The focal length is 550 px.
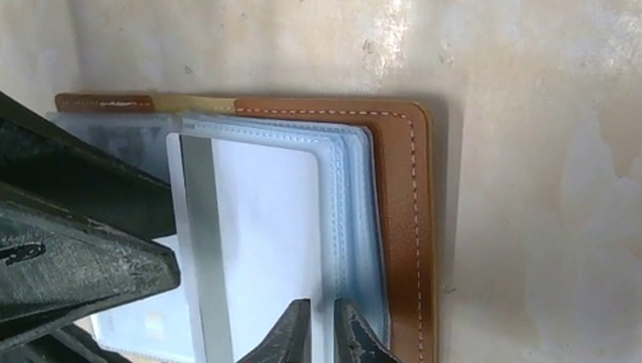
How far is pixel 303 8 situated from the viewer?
144mm

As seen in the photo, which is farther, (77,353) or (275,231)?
(77,353)

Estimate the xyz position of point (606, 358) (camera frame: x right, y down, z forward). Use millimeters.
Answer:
(62, 39, 115)

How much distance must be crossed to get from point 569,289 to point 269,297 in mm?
82

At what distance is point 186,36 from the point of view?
6.76 inches

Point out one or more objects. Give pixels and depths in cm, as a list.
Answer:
- exposed credit card (262, 230): 15.4 cm
- card holder (412, 217): 13.0 cm

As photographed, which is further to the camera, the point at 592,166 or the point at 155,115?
the point at 155,115

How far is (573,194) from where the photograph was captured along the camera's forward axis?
0.369 feet

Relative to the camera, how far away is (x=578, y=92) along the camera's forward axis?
0.355ft

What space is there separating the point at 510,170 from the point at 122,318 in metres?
0.15

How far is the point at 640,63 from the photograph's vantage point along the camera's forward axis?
101 millimetres

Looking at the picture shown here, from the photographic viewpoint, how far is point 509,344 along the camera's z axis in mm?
129

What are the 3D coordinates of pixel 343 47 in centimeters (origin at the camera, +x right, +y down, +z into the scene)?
(0.6, -3.2, 13.9)

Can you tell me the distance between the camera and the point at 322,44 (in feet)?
0.47

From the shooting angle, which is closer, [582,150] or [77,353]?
[582,150]

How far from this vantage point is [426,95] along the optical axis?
128mm

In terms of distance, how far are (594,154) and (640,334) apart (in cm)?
3.9

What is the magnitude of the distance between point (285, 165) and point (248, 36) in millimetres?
39
